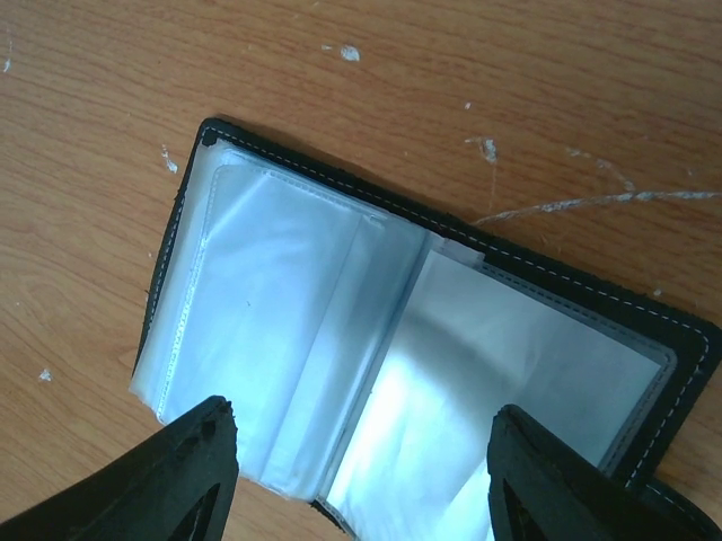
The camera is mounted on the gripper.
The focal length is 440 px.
Q1. Say the depth of the card holder @ [340, 327].
A: 12.6 cm
B: 1.6 cm
C: 3.1 cm
D: 6.3 cm
A1. A

Q2. How far away does the spot at pixel [27, 90] sit from the point where this was shot?
A: 17.2 cm
B: 28.0 cm
A2. A

Q3. Say whether the spot at pixel [583, 440] is located less than 5.5 cm from the camera that shot this.
A: Yes
B: No
A3. B

Q4. How far back from the lens is the spot at pixel [408, 386]?
A: 21.1 cm
B: 12.2 cm
A4. B

Q5. Am I right that the spot at pixel [336, 409] is closer to the camera than the spot at pixel [126, 114], or not?
A: Yes
B: No
A5. A

